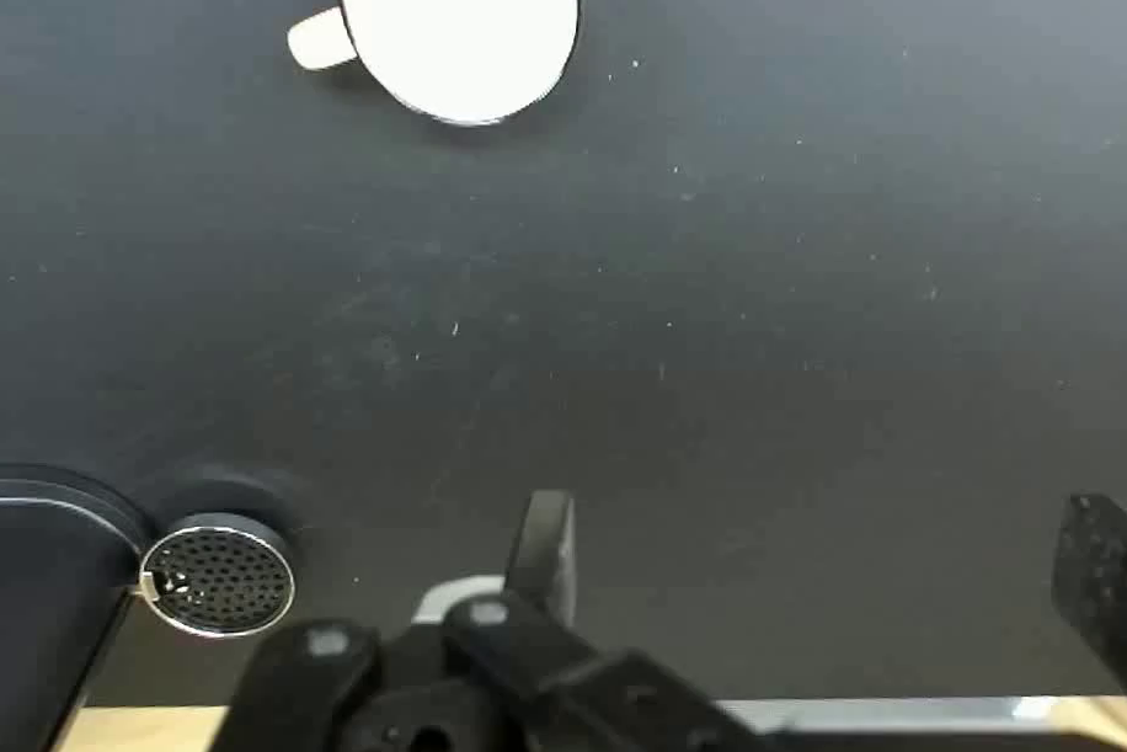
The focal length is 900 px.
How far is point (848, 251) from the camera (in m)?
0.540
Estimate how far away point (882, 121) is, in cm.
50.0
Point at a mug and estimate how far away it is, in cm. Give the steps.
Position in the image: (464, 40)
Edge pixels: (289, 51), (572, 51)
Apparent size = 572 - 289 = 283 px
Actual size ≈ 12.0 cm
Distance = focal length · actual size / apparent size = 900 · 12.0 / 283 = 38.2 cm
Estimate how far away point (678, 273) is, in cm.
53.2
